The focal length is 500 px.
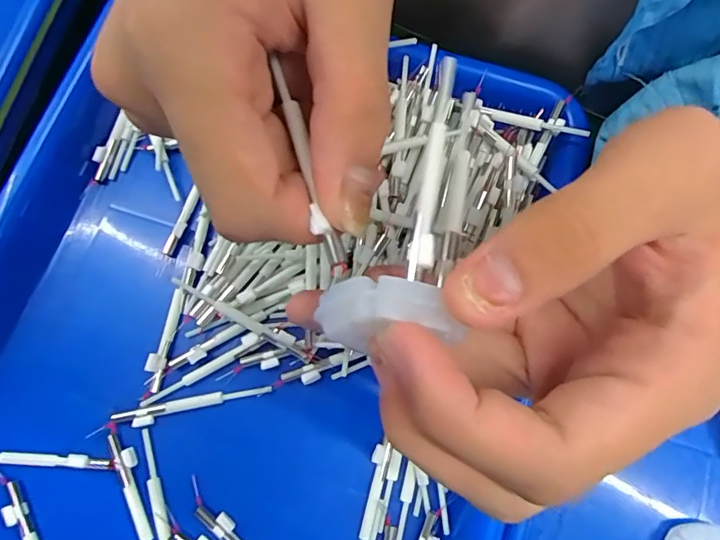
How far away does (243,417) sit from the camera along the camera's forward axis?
226mm

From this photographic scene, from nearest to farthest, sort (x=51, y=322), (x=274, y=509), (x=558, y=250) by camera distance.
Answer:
(x=558, y=250), (x=274, y=509), (x=51, y=322)

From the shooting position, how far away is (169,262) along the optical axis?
0.799 ft

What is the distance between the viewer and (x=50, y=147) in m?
0.236

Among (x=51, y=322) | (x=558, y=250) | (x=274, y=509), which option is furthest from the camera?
(x=51, y=322)

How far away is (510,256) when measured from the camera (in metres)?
0.105

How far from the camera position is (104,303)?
0.242 metres

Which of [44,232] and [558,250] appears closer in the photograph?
[558,250]

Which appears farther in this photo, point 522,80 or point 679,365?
point 522,80

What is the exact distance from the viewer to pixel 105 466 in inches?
8.54

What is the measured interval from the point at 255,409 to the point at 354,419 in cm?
4.5

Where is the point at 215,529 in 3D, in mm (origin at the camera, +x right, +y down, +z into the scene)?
(-60, 109, 210)

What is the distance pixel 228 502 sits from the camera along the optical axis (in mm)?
216

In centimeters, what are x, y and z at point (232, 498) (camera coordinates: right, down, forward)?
(-5.5, 9.9, 21.7)

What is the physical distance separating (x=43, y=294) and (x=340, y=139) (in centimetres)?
19.4

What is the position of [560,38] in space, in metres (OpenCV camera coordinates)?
(0.095, -0.109, 0.233)

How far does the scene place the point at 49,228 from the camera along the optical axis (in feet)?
0.799

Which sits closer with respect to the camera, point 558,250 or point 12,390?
point 558,250

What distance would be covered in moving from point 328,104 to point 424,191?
3.2 cm

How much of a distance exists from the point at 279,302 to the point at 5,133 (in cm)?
15.0

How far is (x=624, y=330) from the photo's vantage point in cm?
11.9

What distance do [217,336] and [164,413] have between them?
0.130 ft

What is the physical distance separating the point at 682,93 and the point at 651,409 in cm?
13.4
